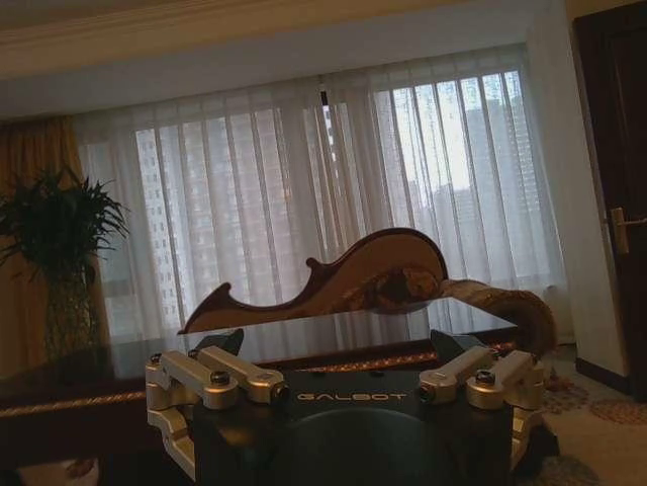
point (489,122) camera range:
3.08 m.
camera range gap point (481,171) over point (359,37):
0.67 m.
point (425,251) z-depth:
2.39 m.
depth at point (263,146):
3.11 m.
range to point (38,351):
2.94 m.
